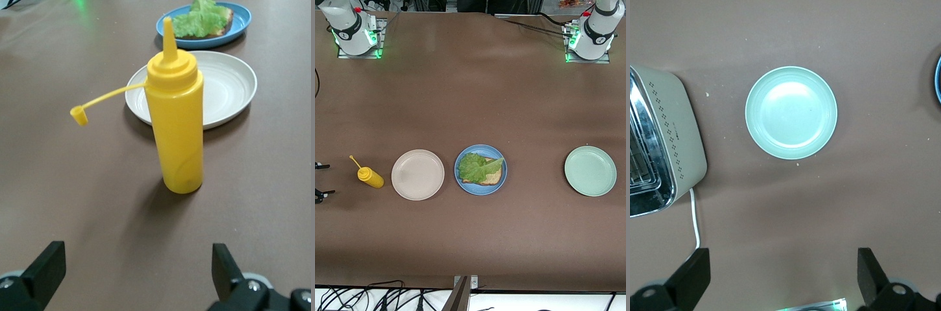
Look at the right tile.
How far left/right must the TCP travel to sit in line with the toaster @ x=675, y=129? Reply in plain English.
Approximately 21.3 centimetres left.
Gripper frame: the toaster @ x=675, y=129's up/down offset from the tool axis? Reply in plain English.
Shift 8.8 centimetres up to line up.
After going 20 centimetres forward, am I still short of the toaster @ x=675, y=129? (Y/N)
Y.
